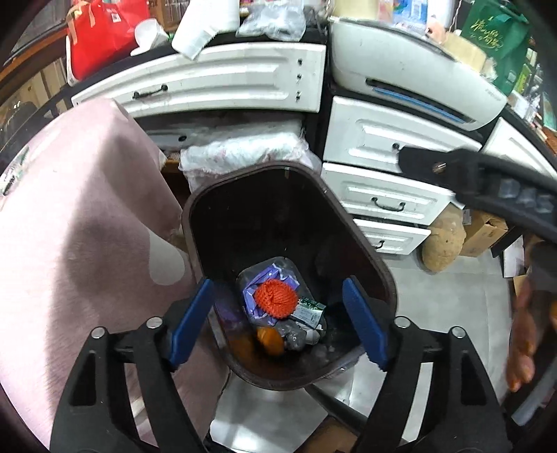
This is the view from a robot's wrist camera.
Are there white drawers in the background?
Yes, there are.
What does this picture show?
A gripper is held above a dark open bin with a few pieces of rubbish at the bottom, next to a cloth-covered surface and some white drawers.
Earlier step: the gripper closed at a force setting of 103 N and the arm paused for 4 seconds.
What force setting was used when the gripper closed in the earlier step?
The gripper closed at a force setting of 103 N.
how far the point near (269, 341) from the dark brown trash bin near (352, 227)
~29.4 cm
